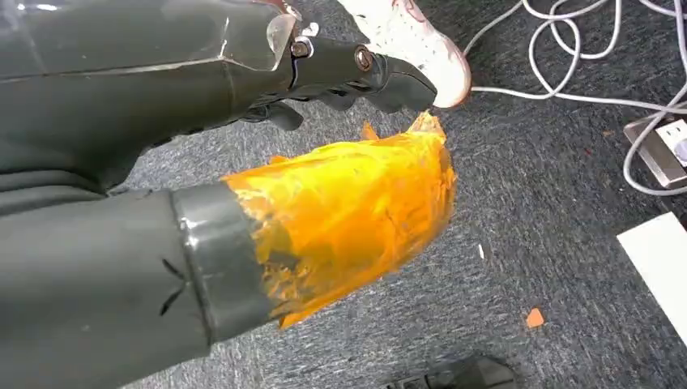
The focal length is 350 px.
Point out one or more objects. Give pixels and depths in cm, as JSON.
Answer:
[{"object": "power strip", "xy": [660, 150], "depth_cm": 48.8}]

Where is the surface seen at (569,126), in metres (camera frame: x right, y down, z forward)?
(0.351, -0.113, 0.549)

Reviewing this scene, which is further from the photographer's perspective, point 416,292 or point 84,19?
point 416,292

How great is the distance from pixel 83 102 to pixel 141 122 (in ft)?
0.046

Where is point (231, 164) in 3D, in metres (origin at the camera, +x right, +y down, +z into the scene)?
(-0.281, -0.075, 0.823)

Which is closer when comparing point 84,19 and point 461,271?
point 84,19

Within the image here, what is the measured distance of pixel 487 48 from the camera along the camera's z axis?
63.1cm

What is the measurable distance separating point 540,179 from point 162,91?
0.573 metres

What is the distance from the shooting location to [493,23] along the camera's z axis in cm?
63.5

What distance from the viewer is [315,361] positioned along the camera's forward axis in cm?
62.0

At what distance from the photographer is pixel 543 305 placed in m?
0.506

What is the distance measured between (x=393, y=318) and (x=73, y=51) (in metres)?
0.571

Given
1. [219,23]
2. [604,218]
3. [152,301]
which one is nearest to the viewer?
[152,301]

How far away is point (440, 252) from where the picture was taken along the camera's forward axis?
58.5 centimetres

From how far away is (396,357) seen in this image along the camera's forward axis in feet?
1.860

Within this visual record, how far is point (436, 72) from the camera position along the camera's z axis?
0.555 m

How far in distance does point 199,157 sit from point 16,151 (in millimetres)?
846

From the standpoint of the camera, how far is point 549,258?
1.700 feet
